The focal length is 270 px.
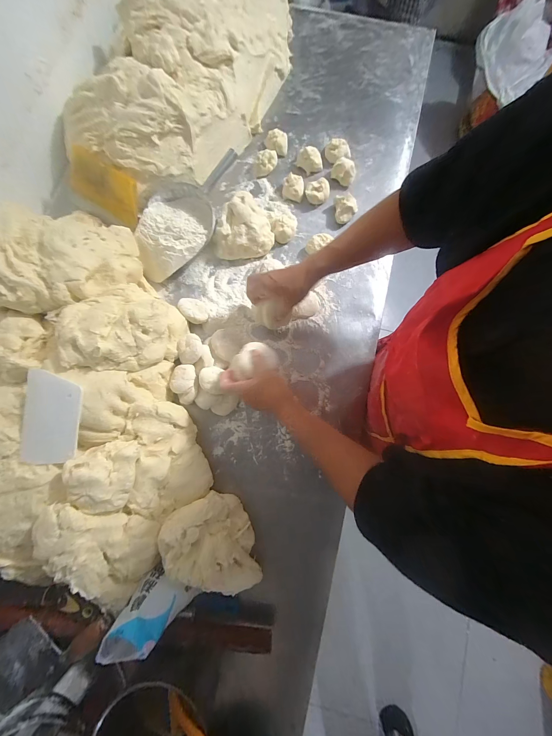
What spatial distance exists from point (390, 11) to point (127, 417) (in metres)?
1.933

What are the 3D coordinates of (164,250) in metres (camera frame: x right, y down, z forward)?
(-0.220, -0.233, 0.537)

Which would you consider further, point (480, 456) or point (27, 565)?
point (27, 565)

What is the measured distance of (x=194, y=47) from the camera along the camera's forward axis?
1.698ft

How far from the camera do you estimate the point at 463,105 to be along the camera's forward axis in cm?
138.1

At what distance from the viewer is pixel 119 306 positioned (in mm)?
476

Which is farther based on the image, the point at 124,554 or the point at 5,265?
the point at 5,265

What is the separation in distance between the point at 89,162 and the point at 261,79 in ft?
1.413

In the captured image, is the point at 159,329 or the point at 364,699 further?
the point at 364,699

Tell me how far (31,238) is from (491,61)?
1.717m

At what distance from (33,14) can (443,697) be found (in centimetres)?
223.7

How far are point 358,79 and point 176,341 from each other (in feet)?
2.558

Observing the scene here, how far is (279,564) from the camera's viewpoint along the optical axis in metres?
0.495

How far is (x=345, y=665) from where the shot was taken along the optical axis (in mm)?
1094

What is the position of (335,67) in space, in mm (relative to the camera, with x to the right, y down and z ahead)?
(150, -758, 683)

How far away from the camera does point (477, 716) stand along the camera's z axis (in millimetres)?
1003

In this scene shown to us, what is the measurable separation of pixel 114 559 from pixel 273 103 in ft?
3.272

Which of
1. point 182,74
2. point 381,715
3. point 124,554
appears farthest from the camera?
point 381,715

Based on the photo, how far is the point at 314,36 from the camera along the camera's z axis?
708 millimetres

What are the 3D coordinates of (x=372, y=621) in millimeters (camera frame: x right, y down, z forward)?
(440, 1155, 1234)

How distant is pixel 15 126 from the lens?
52.2 cm

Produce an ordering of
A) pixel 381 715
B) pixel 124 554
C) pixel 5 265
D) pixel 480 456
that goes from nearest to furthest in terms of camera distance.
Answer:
1. pixel 480 456
2. pixel 124 554
3. pixel 5 265
4. pixel 381 715

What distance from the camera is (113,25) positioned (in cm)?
62.1
